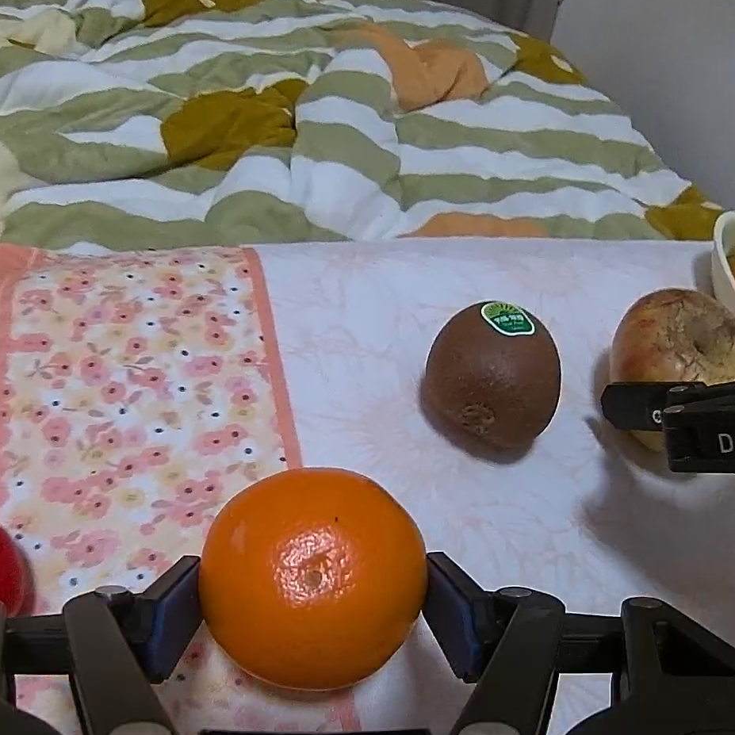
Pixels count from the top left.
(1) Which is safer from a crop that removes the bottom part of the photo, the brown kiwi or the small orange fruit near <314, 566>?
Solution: The brown kiwi
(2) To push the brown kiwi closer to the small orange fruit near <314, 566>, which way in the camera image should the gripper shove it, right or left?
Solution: Left
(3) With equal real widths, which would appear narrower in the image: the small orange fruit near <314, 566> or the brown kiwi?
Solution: The brown kiwi
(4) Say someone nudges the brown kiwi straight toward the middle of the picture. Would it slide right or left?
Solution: Left
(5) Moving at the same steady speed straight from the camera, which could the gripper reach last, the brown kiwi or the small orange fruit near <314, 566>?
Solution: The brown kiwi
